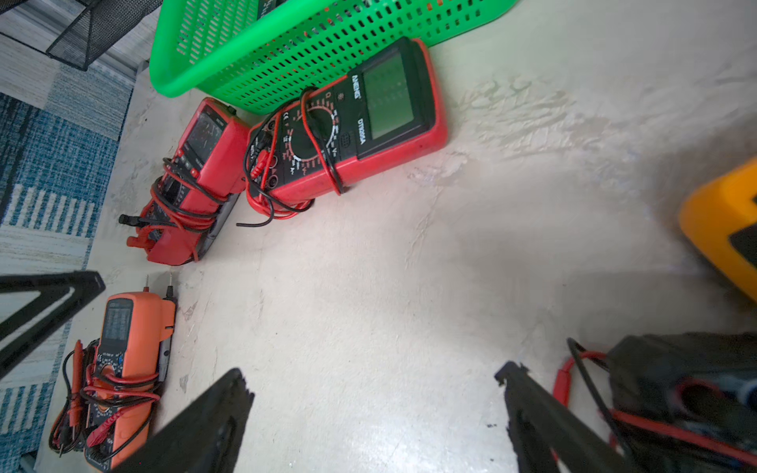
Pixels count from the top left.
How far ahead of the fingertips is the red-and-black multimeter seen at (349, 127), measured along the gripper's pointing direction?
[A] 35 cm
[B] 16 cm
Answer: [B] 16 cm
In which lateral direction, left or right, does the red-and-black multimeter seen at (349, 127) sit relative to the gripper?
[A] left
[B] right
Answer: [A] left
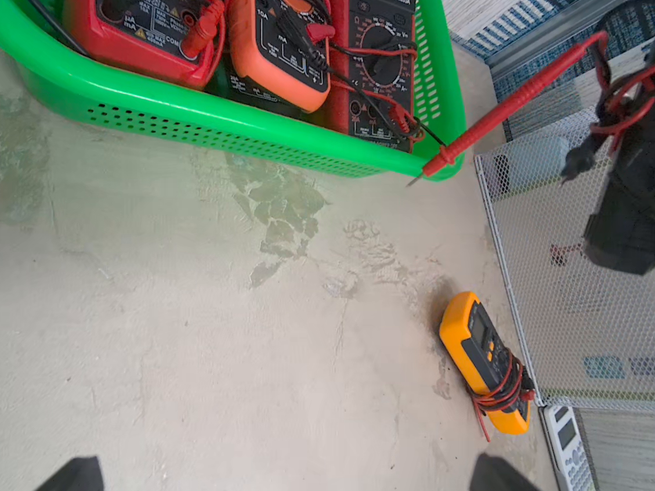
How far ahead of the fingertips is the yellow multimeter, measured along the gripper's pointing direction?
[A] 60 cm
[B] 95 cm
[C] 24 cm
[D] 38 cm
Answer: [C] 24 cm
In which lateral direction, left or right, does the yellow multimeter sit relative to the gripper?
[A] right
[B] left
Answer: [A] right
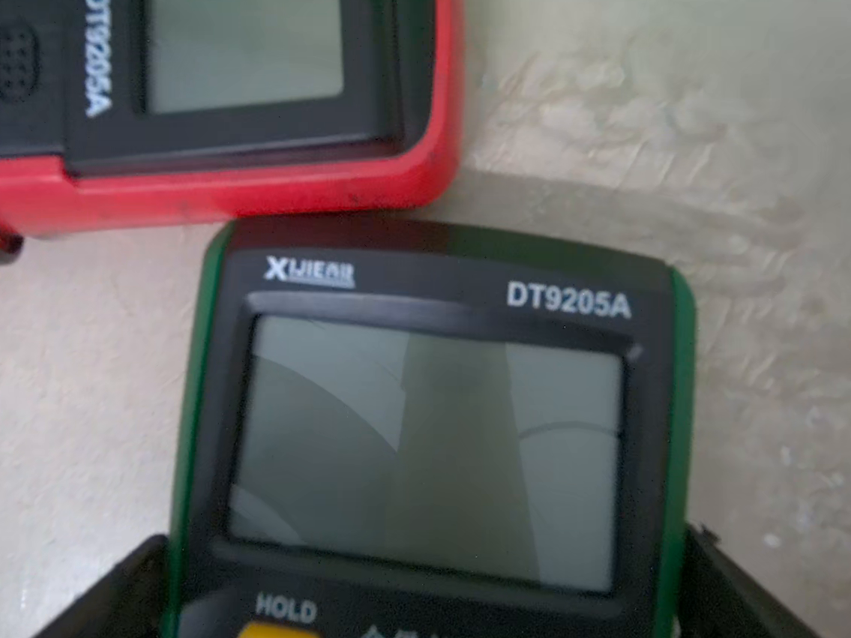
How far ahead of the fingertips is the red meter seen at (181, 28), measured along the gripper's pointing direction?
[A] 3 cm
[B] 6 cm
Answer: [A] 3 cm
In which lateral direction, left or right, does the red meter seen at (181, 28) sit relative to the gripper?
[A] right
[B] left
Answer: [B] left
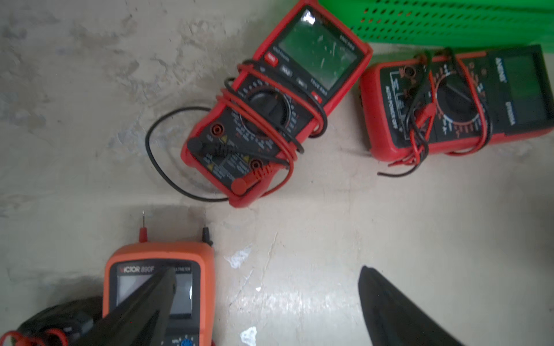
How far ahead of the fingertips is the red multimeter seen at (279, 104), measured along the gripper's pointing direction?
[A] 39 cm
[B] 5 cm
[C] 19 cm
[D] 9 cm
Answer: [D] 9 cm
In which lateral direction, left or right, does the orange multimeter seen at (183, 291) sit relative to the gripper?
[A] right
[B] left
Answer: [B] left
